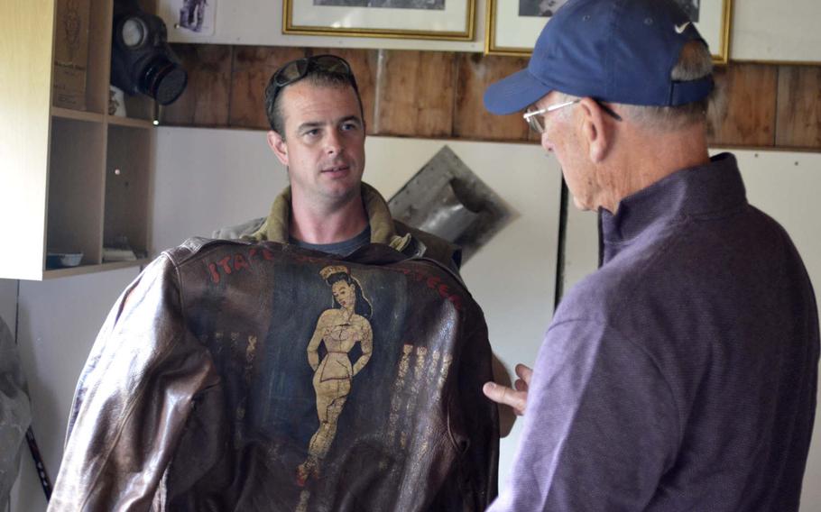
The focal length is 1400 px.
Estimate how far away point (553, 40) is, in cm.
166.6
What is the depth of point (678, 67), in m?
1.614
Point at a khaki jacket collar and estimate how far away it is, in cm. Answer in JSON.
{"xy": [372, 209], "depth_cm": 240.0}
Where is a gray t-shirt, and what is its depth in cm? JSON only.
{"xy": [337, 245], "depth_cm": 241.2}
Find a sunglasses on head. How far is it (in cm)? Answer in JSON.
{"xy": [309, 66], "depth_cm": 242.9}
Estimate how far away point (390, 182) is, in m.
2.684
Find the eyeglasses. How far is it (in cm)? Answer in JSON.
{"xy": [539, 114], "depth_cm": 168.8}
